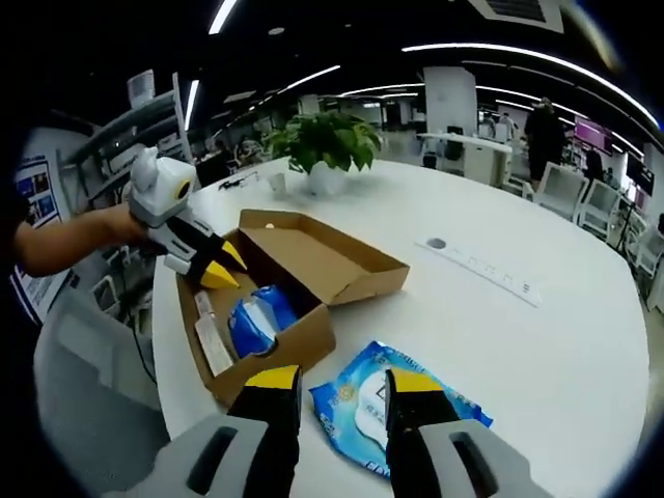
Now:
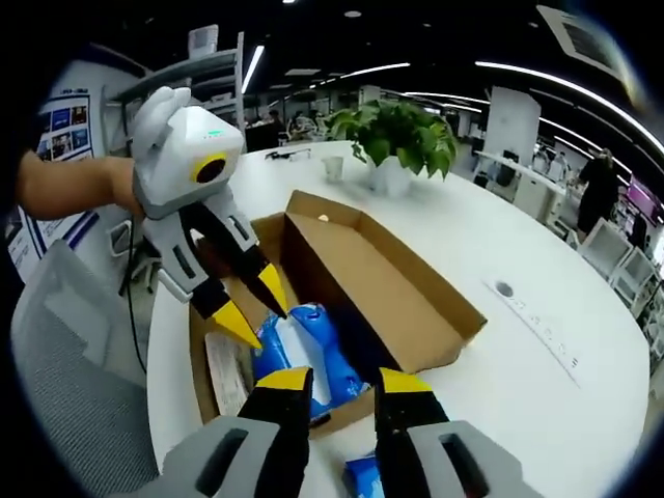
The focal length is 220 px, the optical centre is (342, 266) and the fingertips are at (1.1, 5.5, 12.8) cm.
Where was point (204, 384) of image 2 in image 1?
[199, 352]
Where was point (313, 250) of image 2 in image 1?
[263, 250]
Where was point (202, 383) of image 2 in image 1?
[197, 352]
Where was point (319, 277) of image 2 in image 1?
[270, 268]
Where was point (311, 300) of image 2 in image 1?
[267, 284]
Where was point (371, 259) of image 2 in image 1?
[310, 247]
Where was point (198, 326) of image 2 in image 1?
[189, 308]
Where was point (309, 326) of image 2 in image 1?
[264, 296]
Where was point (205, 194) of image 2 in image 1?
[179, 209]
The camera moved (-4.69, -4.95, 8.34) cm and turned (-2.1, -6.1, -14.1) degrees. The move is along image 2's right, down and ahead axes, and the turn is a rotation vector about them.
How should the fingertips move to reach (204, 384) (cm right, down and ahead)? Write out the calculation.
In image 1: (199, 352)
Lens distortion: too large to triangulate
Depth by eye ≈ 13.8 cm
Right of the camera ≈ -11.5 cm
Down from the camera ≈ 9.8 cm
Offset = (right, down, depth) − fingertips = (-11.5, 9.8, 13.8) − (1.1, 5.5, 12.8) = (-12.6, 4.3, 1.0) cm
If I closed now, would that point be between the fingertips? no
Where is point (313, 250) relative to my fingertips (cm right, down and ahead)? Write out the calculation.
In image 1: (263, 250)
Lens distortion: too large to triangulate
Depth by eye ≈ 25.5 cm
Right of the camera = (x − centre x) × depth / focal length = (313 − 342) × 25.5 / 220 = -3.4 cm
Down from the camera = (y − centre y) × depth / focal length = (250 − 266) × 25.5 / 220 = -1.9 cm
Offset = (right, down, depth) − fingertips = (-3.4, -1.9, 25.5) − (1.1, 5.5, 12.8) = (-4.5, -7.4, 12.7) cm
If I closed now, would that point be between the fingertips? no
